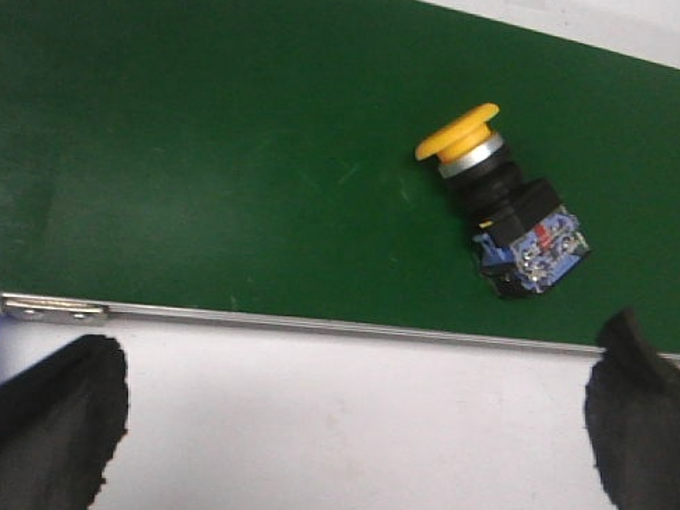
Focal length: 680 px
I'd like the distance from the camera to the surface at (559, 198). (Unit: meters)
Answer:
roughly 0.284 m
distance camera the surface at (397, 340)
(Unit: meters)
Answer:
roughly 0.347 m
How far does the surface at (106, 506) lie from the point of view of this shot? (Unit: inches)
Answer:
roughly 11.5 in
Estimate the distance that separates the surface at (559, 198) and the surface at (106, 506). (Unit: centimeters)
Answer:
roughly 22.7 cm
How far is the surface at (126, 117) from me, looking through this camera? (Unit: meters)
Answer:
roughly 0.254 m
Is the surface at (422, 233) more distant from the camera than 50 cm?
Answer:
no
